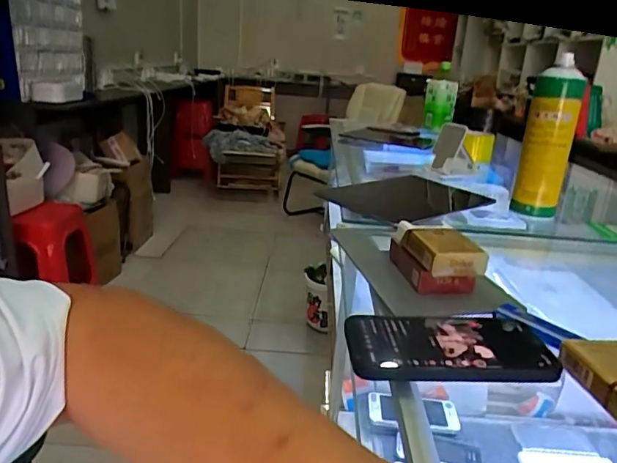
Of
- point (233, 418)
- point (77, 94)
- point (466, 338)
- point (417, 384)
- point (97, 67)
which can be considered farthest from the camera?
point (97, 67)

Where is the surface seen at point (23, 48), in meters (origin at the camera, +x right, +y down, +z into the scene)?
(-1.009, -0.648, 1.773)

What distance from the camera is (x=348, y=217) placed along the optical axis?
664 millimetres

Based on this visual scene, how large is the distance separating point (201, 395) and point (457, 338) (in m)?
0.214

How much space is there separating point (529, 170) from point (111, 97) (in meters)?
2.468

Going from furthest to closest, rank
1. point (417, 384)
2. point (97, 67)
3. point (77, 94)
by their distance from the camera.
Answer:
point (97, 67) → point (77, 94) → point (417, 384)

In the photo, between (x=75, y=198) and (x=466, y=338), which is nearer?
(x=466, y=338)

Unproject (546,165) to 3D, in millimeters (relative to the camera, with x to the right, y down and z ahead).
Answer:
(338, -93, 711)

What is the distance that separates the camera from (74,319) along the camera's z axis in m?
0.297

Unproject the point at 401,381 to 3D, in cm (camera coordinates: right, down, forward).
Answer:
(6.3, 10.2, 34.0)

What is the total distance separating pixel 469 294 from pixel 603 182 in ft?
8.221

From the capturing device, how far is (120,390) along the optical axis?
28.1cm

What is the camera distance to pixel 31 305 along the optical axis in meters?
0.287

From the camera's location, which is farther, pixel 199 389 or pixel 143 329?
pixel 143 329

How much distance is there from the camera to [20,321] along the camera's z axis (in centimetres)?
27.4

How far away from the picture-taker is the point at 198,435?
23.6 cm

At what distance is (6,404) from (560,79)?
724 mm

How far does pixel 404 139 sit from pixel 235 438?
1315mm

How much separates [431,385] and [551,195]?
0.507 m

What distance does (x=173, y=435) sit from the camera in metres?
0.250

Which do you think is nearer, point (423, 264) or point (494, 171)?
point (423, 264)

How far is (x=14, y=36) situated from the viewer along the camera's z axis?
68.07 inches

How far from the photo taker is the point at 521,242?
681 millimetres
